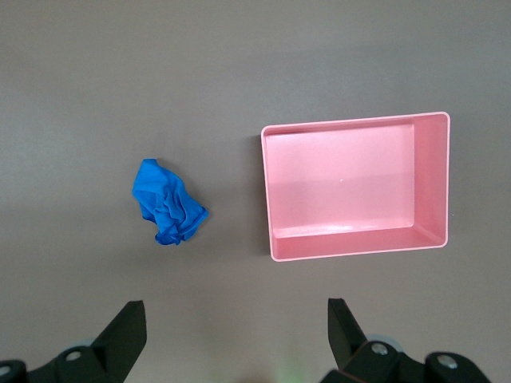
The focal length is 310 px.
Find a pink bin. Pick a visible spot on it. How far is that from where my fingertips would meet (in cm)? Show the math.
Where the fingertips would meet: at (237, 305), depth ≈ 16.4 cm
Pink bin: at (357, 187), depth ≈ 62.8 cm
Ahead = object depth − fingertip depth = 62.8 − 16.4 = 46.4 cm
Right of the fingertips ≈ 21.4 cm
Down from the fingertips ≈ -7.1 cm
Total distance = √(ahead² + right² + down²) = √(46.4² + 21.4² + (-7.1)²) = 51.6 cm
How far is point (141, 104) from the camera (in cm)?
60.4
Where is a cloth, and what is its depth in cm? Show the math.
Location: (160, 193)
Edges: (138, 174), (190, 236)
Size in pixels = √((190 − 138)² + (236 − 174)²) = 81 px
Real size ≈ 15.9 cm
Distance from the camera = focal length × real size / size in pixels = 310 × 15.9 / 81 = 60.9 cm
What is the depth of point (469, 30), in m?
0.581
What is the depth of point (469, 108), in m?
0.605
